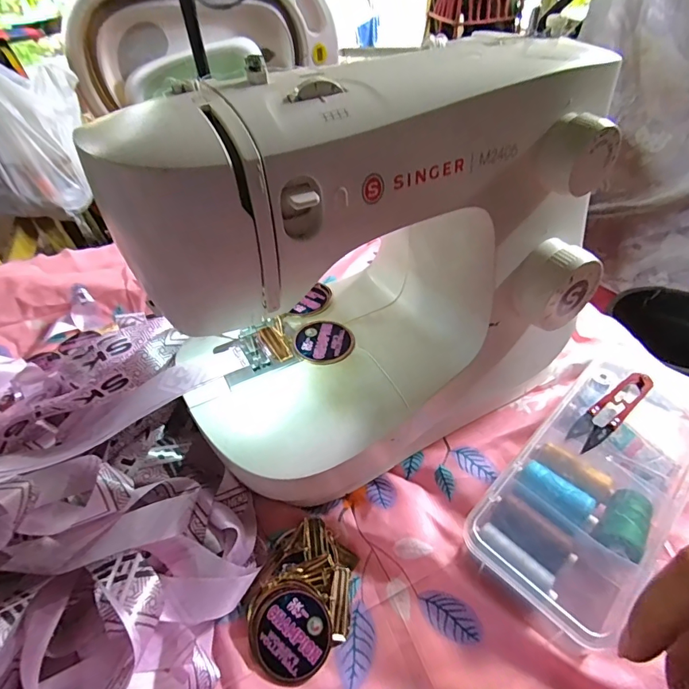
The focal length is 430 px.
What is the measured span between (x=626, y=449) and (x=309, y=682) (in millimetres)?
301

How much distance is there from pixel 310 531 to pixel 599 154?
0.325 metres

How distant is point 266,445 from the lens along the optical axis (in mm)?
300

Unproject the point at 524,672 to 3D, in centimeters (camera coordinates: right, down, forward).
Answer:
(11.2, 20.5, 26.8)

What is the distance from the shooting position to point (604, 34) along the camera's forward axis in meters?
1.162

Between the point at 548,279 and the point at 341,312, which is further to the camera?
the point at 341,312

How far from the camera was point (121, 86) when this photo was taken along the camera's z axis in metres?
1.383

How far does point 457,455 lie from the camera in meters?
0.367

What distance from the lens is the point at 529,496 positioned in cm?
31.6

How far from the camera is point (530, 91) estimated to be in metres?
0.262

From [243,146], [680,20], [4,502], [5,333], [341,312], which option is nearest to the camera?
[243,146]

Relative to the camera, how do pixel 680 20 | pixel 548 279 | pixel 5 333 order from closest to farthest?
1. pixel 548 279
2. pixel 5 333
3. pixel 680 20

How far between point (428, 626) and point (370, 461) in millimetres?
121

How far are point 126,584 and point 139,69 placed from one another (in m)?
1.610

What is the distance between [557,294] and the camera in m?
0.319

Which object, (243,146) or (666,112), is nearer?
(243,146)

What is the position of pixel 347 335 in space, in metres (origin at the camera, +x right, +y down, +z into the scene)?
(0.002, -0.008, 0.369)

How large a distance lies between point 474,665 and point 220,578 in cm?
17.1

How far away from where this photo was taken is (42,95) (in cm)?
94.7

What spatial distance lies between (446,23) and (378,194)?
1705 millimetres

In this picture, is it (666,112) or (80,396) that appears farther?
(666,112)

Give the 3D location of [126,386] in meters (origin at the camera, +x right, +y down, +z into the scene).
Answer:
(-0.177, 0.034, 0.349)

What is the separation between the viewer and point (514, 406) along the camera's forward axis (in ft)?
1.346
